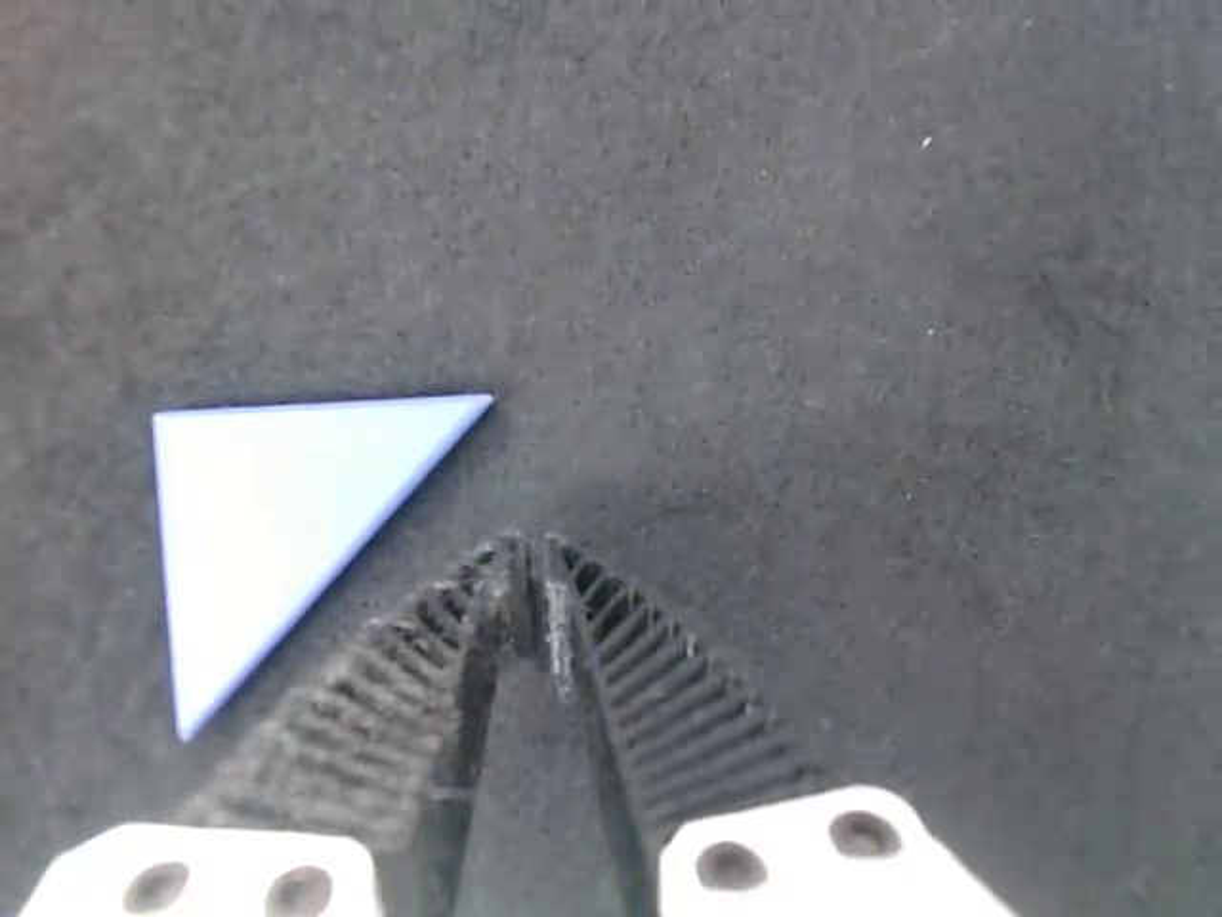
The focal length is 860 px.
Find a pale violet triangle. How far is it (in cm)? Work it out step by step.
Position in the image: (273, 495)
Opposite edges: (164, 413), (339, 570)
Size in pixels = √((339 − 164)² + (570 − 413)²) = 235 px
Actual size ≈ 3.5 cm
Depth = focal length × actual size ÷ size in pixels = 860 × 3.5 ÷ 235 = 12.8 cm
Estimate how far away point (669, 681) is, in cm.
9.7
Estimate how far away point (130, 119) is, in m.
0.13
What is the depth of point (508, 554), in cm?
12.2
